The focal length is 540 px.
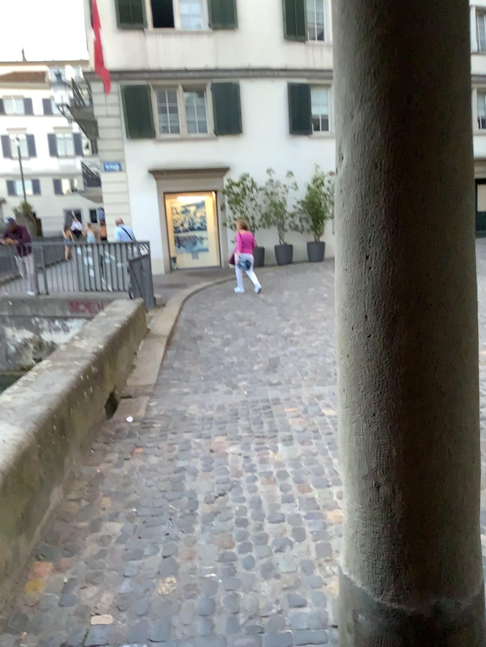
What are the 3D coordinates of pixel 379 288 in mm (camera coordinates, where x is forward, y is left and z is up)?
(1353, -348, 71)

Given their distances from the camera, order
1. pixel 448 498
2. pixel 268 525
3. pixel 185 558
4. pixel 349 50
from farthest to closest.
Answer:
pixel 268 525, pixel 185 558, pixel 448 498, pixel 349 50

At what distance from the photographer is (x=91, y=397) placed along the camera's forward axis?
419cm

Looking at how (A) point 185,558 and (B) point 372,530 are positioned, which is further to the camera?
(A) point 185,558

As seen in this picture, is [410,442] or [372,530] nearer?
[410,442]

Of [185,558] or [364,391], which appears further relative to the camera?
[185,558]

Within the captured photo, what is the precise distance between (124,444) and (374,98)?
324cm

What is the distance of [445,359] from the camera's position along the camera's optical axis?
1354mm

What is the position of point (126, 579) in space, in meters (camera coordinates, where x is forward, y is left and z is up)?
(2.35, 0.51, -1.15)

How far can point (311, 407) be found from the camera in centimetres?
428

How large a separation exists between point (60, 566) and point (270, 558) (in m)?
0.98

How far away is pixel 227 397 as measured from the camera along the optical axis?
472cm

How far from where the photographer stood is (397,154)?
4.21 ft

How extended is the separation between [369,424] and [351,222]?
539mm

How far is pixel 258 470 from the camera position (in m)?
3.31

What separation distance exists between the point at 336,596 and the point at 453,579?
0.45 meters

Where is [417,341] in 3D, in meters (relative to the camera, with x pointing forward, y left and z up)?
(1.34, -0.44, -0.06)

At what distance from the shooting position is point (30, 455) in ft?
8.63

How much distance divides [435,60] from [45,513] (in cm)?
271

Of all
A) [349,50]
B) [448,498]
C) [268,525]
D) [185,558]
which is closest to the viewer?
[349,50]

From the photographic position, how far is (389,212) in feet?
4.30

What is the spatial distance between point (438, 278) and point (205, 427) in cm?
307

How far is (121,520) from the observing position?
2.86 meters
